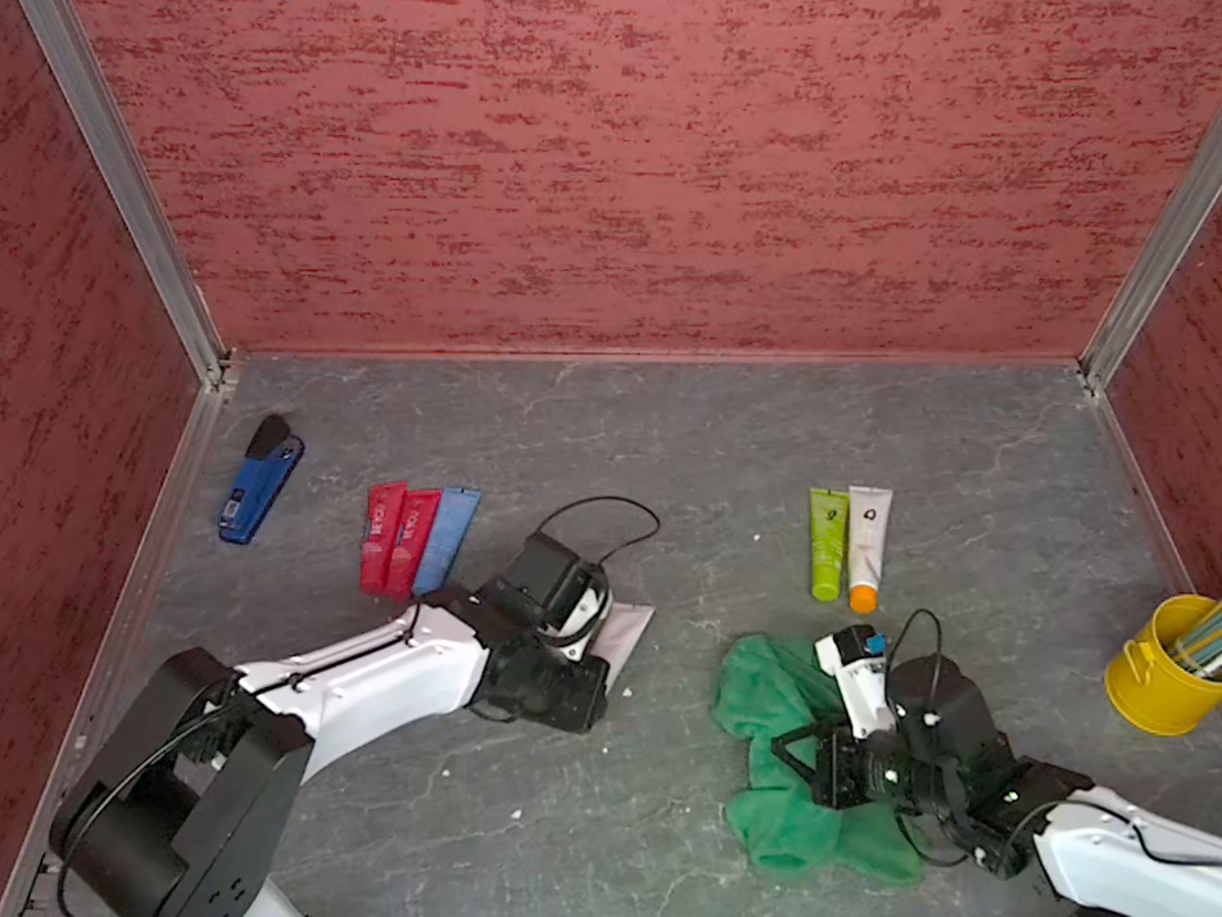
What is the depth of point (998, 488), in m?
1.110
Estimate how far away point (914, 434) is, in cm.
116.6
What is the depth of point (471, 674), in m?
0.626
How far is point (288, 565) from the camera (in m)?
1.033
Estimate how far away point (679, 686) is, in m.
0.944
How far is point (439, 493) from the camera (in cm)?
108.8
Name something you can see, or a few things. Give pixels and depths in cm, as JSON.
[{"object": "blue stapler", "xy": [274, 456], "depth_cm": 112.5}, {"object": "yellow cup", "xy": [1146, 687], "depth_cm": 86.9}, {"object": "white tube orange cap", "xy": [870, 506], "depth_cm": 106.9}]
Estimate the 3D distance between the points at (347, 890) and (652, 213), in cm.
76.5
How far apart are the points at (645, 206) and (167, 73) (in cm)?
52.1
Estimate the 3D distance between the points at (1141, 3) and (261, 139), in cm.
91.0
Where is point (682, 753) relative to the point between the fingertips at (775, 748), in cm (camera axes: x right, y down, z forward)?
-8.5, 1.5, 3.2
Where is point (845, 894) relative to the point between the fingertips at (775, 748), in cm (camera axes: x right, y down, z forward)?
5.3, 11.5, -4.6
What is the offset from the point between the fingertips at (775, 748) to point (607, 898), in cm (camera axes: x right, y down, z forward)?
-15.7, 11.6, -5.0
